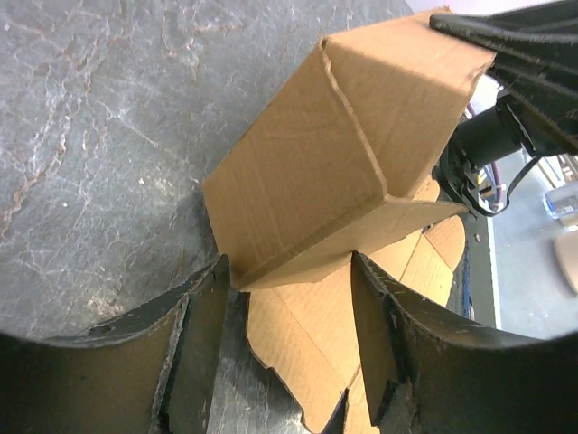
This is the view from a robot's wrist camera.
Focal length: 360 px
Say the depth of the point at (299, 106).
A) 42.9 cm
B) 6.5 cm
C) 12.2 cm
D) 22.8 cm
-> C) 12.2 cm
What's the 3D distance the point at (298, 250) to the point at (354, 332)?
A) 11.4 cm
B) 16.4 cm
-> A) 11.4 cm
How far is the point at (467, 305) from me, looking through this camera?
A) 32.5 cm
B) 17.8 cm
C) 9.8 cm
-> A) 32.5 cm
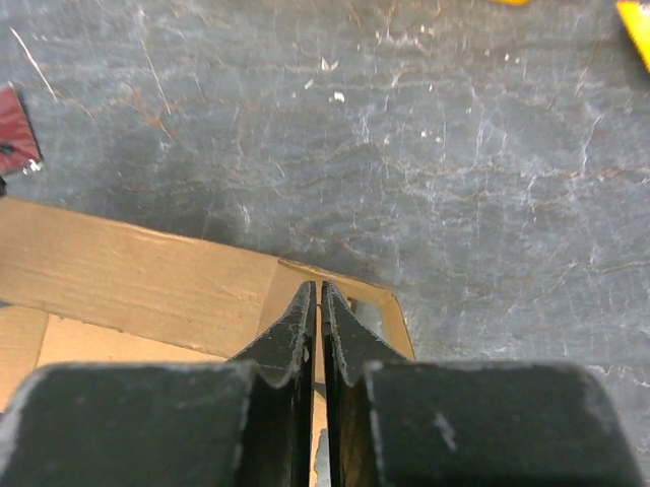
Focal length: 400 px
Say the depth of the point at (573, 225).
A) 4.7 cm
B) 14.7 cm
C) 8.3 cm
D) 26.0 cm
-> D) 26.0 cm
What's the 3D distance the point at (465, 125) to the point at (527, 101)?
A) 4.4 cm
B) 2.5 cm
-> A) 4.4 cm
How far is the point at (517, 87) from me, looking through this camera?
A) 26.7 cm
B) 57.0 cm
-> A) 26.7 cm
